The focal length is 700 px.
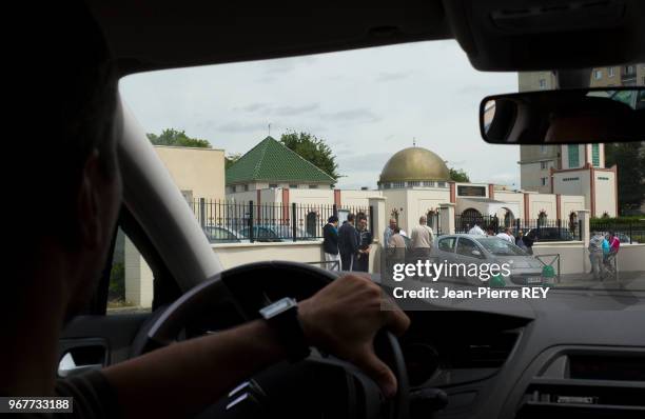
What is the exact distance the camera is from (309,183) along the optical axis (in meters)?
41.9

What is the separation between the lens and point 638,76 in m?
2.58

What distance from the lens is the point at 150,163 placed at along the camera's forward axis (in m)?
2.82

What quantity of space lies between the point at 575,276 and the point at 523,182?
3864 centimetres

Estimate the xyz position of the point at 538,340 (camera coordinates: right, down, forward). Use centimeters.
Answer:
(79, 48, 258)

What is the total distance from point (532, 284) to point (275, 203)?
15.5m

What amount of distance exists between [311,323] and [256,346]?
4.5 inches

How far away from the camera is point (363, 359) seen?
4.51 feet

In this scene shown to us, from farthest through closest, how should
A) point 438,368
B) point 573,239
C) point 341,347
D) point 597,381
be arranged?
1. point 573,239
2. point 438,368
3. point 597,381
4. point 341,347

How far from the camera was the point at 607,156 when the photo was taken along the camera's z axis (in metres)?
4.09

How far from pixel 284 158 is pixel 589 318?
39728 mm

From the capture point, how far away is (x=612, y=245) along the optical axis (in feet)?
68.7

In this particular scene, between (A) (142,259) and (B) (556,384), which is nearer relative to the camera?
(B) (556,384)

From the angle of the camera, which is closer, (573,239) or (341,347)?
(341,347)

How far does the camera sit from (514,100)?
2.46m

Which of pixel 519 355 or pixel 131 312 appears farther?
pixel 131 312

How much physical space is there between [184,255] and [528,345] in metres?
1.46

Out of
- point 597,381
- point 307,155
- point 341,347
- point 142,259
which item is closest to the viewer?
point 341,347

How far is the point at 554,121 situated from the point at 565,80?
0.55ft

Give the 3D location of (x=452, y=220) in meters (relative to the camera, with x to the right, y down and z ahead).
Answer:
(5.37, 0.46, 29.03)

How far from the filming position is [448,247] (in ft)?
34.1

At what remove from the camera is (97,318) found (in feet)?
10.3

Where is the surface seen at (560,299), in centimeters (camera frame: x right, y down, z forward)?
(118, 45, 350)
